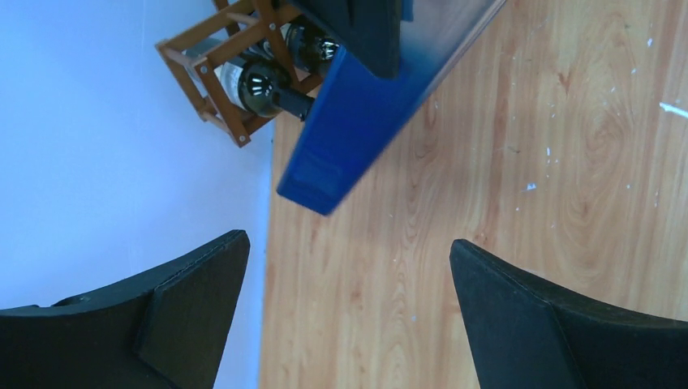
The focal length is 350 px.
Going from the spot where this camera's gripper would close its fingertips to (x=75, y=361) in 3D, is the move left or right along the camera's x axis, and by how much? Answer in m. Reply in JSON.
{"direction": "left", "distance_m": 0.046}

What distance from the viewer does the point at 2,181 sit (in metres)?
0.439

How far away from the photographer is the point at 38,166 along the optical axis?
462 mm

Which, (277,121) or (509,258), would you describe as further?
(277,121)

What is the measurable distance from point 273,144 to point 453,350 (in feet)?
1.596

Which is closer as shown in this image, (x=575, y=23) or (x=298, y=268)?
(x=575, y=23)

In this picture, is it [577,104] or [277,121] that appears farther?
[277,121]

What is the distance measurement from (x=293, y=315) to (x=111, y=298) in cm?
61.5

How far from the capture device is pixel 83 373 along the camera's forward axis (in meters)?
0.062

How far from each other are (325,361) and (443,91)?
18.54 inches

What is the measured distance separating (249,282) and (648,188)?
2.116 ft

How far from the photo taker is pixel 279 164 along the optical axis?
68.5cm

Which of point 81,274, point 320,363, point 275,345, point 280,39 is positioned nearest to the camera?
point 280,39

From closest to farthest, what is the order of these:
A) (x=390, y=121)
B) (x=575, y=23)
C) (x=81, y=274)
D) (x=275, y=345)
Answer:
(x=390, y=121)
(x=575, y=23)
(x=81, y=274)
(x=275, y=345)

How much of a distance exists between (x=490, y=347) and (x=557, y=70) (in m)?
0.368

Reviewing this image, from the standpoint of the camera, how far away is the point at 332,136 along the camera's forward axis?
0.243m

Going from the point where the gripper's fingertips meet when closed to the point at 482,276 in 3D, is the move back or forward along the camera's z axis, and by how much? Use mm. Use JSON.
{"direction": "back", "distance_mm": 36}

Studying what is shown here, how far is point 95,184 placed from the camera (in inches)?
20.05

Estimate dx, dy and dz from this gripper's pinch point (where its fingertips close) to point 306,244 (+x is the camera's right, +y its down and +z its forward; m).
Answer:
(-0.078, 0.065, 0.482)

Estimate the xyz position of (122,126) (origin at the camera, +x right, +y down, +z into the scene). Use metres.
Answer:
(-0.346, -0.110, 0.528)

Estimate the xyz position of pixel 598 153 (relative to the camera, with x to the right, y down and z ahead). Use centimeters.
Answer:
(24.8, -4.4, 34.6)

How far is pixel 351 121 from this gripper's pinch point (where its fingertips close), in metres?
0.104

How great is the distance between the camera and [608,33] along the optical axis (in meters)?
0.341

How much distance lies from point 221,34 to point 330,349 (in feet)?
1.747

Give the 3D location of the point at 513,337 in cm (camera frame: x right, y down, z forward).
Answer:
(4.3, 3.6, 9.0)

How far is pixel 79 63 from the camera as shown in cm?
48.2

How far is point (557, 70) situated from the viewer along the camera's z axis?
1.215 ft
